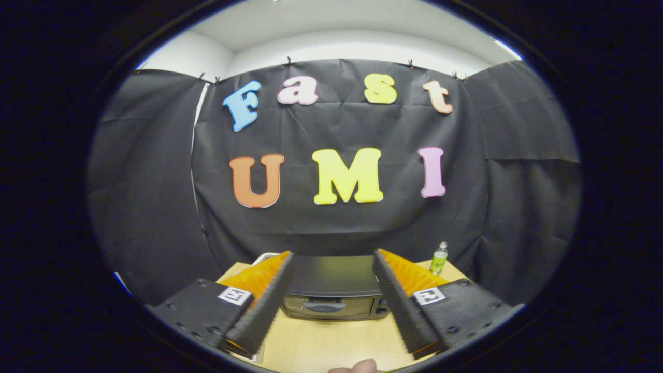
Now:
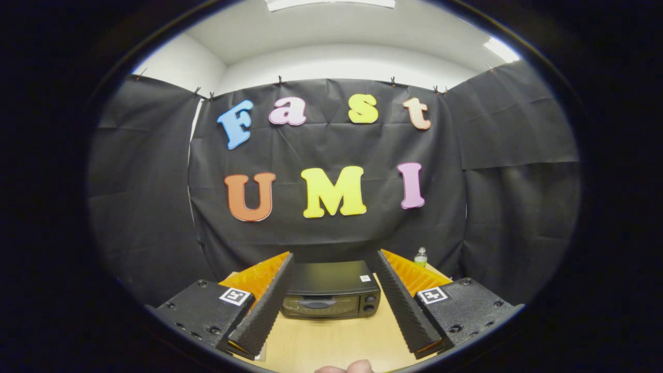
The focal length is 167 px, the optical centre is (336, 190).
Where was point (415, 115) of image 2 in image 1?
[435, 98]
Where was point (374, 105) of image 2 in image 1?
[392, 86]
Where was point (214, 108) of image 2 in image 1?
[219, 92]
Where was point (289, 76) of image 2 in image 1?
[299, 57]
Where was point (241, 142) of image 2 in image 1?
[248, 124]
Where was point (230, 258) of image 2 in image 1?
[235, 247]
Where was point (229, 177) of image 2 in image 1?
[234, 160]
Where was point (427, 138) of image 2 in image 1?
[449, 123]
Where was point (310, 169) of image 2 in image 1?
[322, 150]
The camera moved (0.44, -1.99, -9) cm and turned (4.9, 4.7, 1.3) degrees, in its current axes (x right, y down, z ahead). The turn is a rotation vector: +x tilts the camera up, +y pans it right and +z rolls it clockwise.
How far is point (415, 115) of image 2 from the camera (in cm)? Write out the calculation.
Same point in image 1: (435, 98)
Lens distortion: too large to triangulate
Depth ≈ 94.0 cm
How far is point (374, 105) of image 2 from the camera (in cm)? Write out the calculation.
Same point in image 1: (392, 86)
Lens distortion: too large to triangulate
Depth ≈ 93.7 cm
